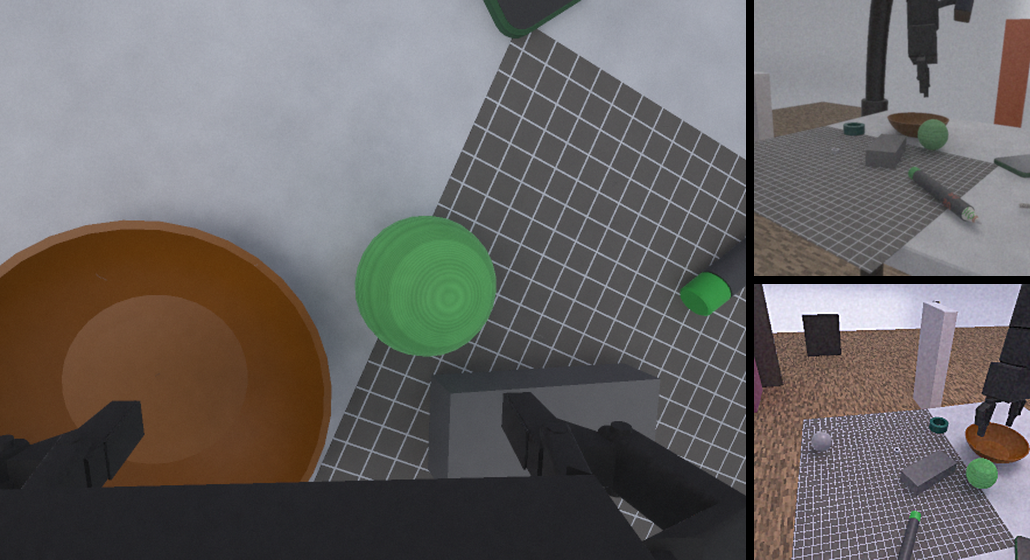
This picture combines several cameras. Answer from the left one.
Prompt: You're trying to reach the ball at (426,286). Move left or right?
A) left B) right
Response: B) right

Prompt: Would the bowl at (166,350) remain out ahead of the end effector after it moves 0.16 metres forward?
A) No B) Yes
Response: A) No

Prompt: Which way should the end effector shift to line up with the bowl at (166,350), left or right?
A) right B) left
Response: B) left

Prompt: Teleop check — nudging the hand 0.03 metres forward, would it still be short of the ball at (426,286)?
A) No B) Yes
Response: B) Yes

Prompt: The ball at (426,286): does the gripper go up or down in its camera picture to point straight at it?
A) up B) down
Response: A) up

